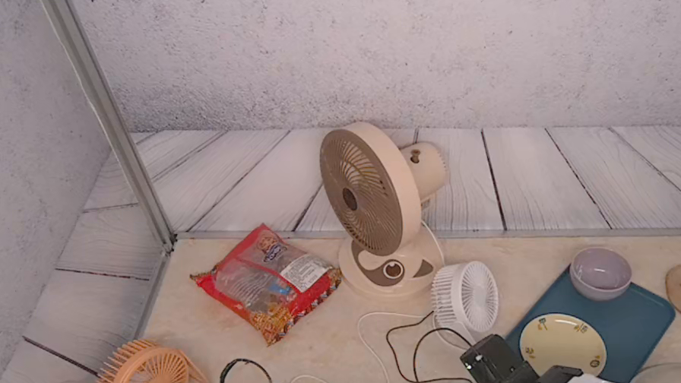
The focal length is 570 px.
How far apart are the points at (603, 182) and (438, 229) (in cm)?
35.8
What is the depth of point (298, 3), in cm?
90.9
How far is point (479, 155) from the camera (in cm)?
112.9
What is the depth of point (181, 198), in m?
1.205
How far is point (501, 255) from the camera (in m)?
1.207
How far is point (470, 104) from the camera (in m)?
1.046
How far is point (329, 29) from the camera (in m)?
0.938
